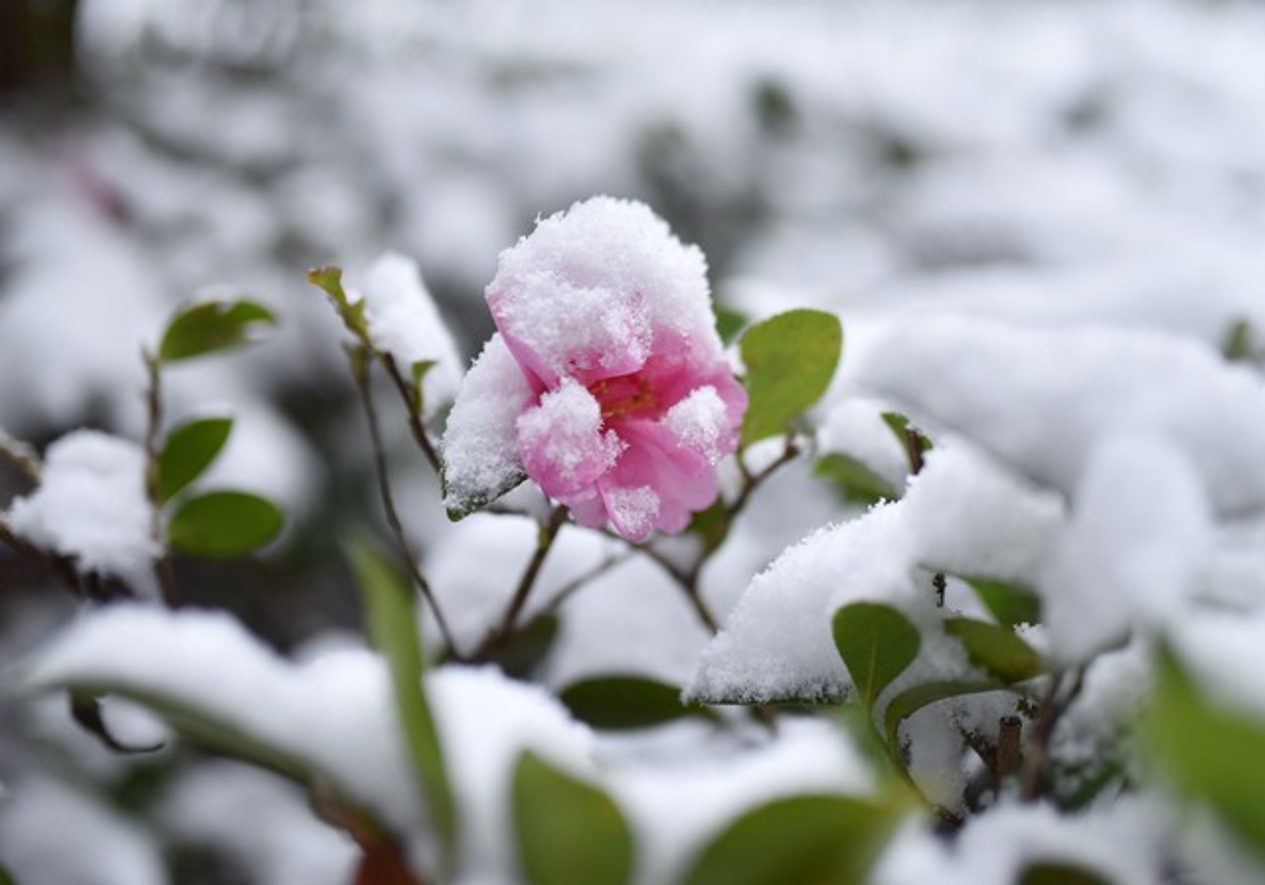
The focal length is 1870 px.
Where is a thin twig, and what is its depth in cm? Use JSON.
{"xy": [388, 494], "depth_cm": 39.4}
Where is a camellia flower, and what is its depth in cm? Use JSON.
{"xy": [599, 376], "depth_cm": 35.9}
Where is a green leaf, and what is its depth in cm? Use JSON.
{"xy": [406, 678], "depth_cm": 26.6}
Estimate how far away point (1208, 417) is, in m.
0.29
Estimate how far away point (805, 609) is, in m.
0.34
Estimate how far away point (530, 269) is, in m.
0.35
